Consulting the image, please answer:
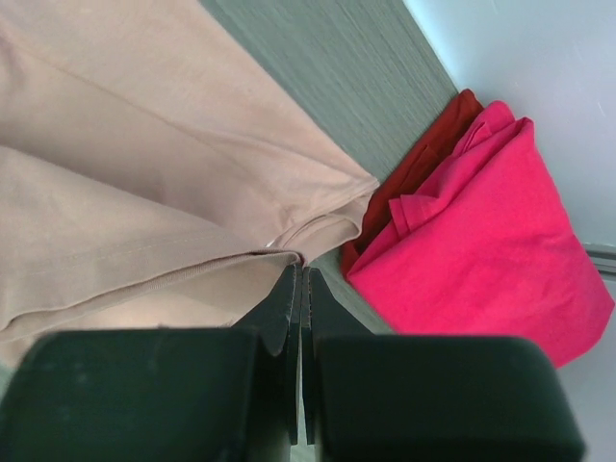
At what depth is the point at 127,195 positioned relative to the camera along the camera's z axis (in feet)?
0.739

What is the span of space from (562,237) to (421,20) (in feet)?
0.812

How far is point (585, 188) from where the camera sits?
0.396 meters

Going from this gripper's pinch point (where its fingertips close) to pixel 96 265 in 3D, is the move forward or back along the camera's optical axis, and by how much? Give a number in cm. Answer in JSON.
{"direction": "forward", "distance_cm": 6.3}

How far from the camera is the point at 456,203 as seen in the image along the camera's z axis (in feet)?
1.008

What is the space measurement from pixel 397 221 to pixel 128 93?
0.714 feet

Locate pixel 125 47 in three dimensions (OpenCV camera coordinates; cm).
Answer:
(-12.0, -11.9, 24.3)

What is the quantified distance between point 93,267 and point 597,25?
38.1 centimetres

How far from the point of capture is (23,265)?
0.691 ft

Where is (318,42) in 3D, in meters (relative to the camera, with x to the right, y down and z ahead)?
(0.007, -0.152, 0.304)

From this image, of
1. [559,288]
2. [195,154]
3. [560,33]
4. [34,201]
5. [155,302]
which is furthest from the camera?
[559,288]

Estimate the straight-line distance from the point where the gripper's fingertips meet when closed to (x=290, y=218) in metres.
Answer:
0.157

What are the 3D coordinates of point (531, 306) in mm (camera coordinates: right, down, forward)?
(207, 71, 347)

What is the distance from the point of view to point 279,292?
111mm

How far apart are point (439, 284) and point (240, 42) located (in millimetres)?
246

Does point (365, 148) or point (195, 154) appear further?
point (365, 148)

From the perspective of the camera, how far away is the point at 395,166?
13.80 inches

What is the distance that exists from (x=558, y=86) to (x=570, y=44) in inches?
1.58

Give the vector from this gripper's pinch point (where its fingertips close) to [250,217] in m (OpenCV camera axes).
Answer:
(-0.042, -0.028, 0.141)

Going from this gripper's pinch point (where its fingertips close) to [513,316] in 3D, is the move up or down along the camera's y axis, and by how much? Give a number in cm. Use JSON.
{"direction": "down", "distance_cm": 6.1}

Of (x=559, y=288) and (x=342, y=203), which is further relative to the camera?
(x=559, y=288)

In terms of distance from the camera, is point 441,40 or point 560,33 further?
point 441,40

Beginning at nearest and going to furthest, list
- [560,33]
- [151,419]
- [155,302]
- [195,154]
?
[151,419] < [155,302] < [195,154] < [560,33]

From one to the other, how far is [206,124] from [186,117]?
0.014 metres

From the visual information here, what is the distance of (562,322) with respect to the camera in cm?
35.1

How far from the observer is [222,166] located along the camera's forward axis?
278 millimetres

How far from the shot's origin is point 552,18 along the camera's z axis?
0.950 ft
